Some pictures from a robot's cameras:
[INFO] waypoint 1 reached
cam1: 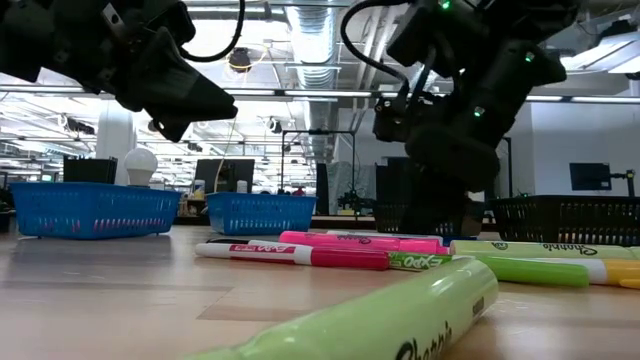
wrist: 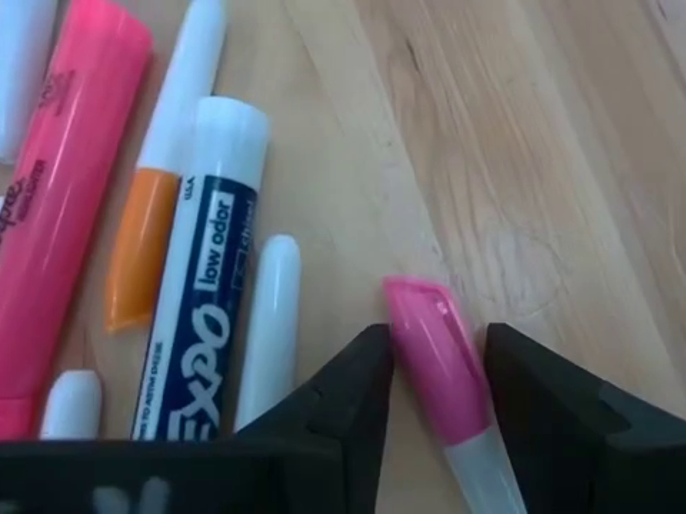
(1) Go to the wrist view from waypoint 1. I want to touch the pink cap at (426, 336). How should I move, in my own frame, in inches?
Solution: left by 0.2, up by 0.3 and back by 0.5
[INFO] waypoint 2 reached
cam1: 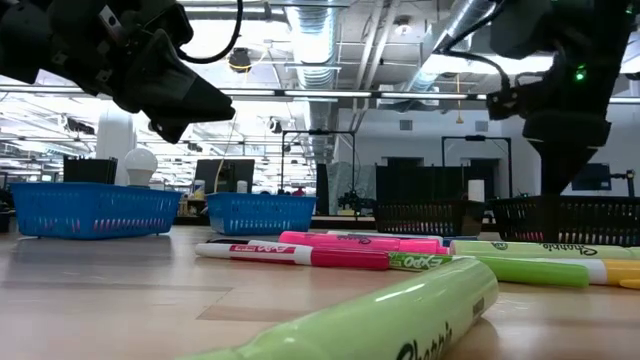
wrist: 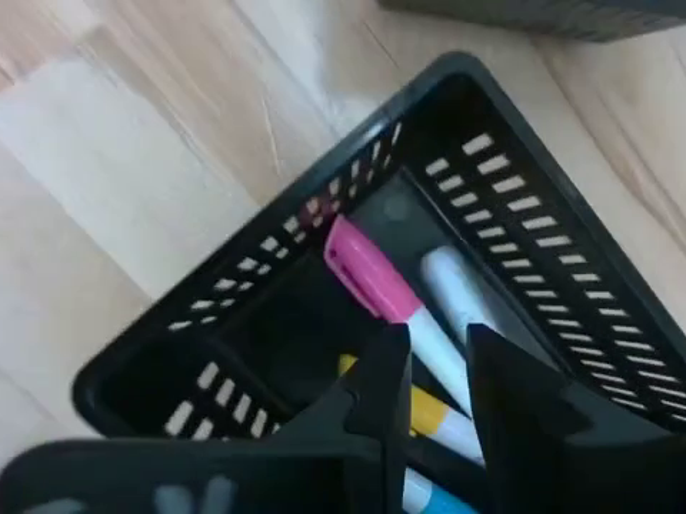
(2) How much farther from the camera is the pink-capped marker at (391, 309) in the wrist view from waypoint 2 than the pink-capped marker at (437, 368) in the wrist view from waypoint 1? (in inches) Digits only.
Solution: 2.0
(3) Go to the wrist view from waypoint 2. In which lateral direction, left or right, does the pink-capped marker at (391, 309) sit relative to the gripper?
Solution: left
